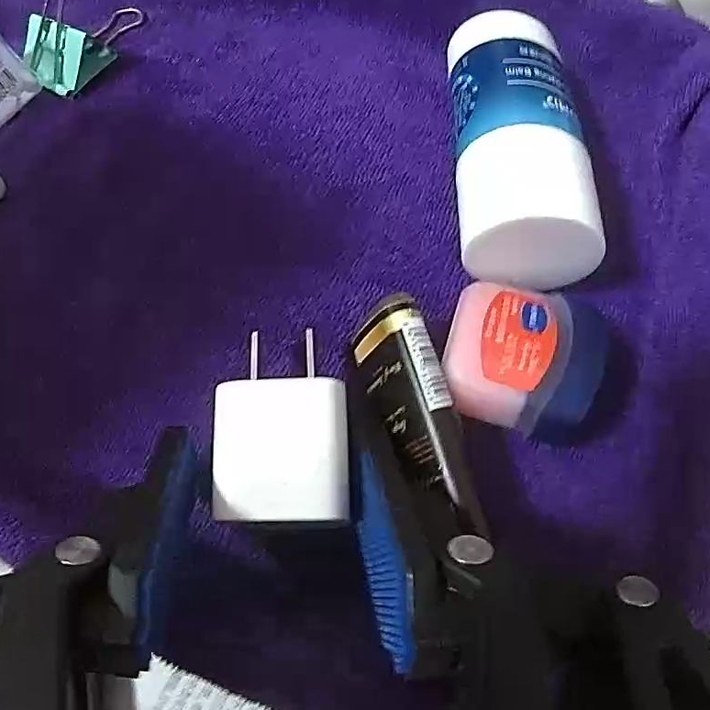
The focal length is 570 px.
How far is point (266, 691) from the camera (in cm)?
10.0
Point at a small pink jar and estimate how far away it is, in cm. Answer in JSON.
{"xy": [515, 360], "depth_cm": 11.0}
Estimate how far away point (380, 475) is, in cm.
9.5
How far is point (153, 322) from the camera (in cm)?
14.8
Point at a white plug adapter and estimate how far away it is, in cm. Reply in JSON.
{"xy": [281, 452], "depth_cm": 10.5}
